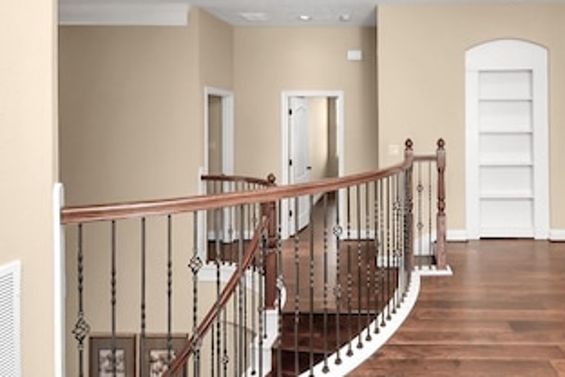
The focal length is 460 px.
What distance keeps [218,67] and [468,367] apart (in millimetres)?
4817

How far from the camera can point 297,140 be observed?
683 cm

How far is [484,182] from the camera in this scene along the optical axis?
497cm

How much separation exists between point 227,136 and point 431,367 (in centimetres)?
473

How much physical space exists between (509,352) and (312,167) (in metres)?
6.25

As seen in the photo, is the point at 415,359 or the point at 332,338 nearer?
the point at 415,359

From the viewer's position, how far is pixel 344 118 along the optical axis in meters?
6.44

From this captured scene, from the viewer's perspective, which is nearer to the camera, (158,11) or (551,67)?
(551,67)

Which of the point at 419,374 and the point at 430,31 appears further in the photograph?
the point at 430,31

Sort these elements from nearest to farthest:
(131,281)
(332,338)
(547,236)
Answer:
1. (332,338)
2. (547,236)
3. (131,281)

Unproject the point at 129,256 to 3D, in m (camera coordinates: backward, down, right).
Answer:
(-5.92, 0.72, -1.63)

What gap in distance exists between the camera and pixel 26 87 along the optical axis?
1757 millimetres

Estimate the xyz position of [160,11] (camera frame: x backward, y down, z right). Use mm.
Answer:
(-5573, -2080, -1343)

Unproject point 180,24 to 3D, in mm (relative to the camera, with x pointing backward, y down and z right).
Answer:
(-5549, -1936, -1119)

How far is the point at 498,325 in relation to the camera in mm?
2939

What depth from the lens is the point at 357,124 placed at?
252 inches

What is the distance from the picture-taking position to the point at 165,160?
5.84 m

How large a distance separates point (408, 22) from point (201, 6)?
2390mm

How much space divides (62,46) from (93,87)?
588mm

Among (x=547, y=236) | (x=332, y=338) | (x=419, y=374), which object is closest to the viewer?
(x=419, y=374)

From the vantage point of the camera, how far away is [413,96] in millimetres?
4926

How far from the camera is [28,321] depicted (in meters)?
1.85

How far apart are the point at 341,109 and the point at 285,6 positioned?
1.78 metres
